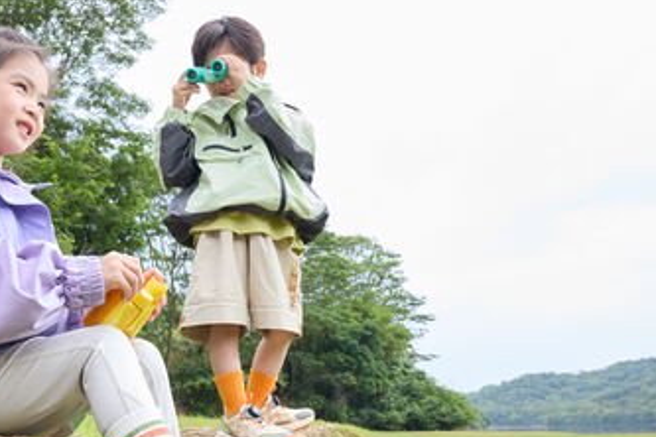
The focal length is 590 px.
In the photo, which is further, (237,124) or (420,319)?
(420,319)

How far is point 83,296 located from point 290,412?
1.93 m

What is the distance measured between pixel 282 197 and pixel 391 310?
100ft

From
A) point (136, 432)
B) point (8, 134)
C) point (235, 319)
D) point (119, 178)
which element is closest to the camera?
point (136, 432)

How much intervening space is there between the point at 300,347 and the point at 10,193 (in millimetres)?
25925

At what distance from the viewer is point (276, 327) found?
301 cm

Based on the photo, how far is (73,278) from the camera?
5.58ft

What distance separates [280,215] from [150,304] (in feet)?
4.54

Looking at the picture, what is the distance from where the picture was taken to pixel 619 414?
148 ft

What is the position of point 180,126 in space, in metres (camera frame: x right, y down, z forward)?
(-0.84, -0.51, 3.26)

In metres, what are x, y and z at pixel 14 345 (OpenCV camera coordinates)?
(-0.97, 0.39, 1.67)

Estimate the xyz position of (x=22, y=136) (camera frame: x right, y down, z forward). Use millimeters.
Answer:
(-1099, -294, 1991)

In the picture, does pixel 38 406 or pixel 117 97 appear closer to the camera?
pixel 38 406

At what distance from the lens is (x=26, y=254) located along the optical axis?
167 cm

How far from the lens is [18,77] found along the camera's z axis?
2002 mm

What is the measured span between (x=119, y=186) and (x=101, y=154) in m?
0.99

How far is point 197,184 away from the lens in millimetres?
3183

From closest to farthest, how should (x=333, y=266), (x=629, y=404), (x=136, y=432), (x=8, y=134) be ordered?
(x=136, y=432) < (x=8, y=134) < (x=333, y=266) < (x=629, y=404)

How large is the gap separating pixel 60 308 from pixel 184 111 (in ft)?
6.11

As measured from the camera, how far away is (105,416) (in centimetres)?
160

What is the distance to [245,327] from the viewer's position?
302 centimetres

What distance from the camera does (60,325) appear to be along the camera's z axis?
1.93m
